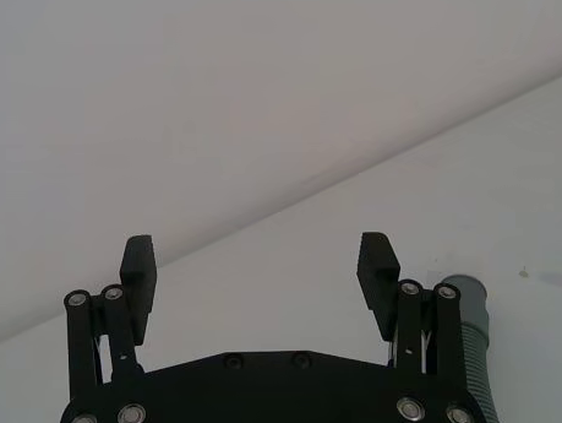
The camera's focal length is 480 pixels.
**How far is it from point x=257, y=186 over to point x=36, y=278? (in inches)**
7.2

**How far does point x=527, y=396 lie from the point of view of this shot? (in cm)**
22.5

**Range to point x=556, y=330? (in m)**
0.257

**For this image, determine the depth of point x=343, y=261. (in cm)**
32.9

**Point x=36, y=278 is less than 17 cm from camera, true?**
no

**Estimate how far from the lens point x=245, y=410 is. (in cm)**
9.4

